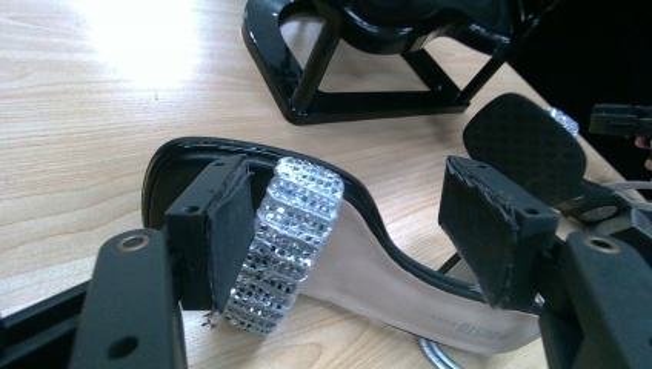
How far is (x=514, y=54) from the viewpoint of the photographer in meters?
0.34

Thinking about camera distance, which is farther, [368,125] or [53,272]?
[368,125]

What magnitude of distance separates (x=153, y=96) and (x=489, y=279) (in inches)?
10.19

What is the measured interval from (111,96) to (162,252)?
22.5 centimetres

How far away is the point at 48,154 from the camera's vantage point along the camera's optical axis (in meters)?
0.20

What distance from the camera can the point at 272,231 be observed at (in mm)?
129

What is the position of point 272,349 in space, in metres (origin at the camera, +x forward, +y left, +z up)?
(0.184, 0.029, -0.092)

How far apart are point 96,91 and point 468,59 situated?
21.03 inches

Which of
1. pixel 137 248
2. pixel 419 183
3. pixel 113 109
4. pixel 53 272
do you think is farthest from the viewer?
pixel 419 183

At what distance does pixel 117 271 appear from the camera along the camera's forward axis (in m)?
0.06

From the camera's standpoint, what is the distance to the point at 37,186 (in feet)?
0.60

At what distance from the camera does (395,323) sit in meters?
0.21

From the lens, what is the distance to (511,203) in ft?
0.26

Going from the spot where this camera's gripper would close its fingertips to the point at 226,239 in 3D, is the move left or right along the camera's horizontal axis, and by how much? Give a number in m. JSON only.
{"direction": "left", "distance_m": 0.035}

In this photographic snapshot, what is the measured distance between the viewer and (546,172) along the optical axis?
12.50 inches

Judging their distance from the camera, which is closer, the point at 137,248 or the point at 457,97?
the point at 137,248

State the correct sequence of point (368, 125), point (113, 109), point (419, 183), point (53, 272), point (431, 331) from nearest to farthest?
point (53, 272) < point (431, 331) < point (113, 109) < point (419, 183) < point (368, 125)

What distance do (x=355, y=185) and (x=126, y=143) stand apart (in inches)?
6.41

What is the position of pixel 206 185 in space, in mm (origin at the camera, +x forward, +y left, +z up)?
(85, 30, 0)

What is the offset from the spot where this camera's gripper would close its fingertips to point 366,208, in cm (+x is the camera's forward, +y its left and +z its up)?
(5.0, -1.0, -0.9)

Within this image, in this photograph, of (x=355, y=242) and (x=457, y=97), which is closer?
(x=355, y=242)

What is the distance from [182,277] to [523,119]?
31.6cm

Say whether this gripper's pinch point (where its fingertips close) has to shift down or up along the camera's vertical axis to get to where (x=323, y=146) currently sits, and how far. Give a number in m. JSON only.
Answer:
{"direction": "up", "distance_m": 0.035}

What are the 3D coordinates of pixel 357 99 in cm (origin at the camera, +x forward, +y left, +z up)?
(33.9, -3.2, 8.7)

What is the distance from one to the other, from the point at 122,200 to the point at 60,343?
15.8 cm

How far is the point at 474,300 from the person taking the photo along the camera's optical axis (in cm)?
18.4

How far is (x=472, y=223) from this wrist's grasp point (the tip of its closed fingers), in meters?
0.04
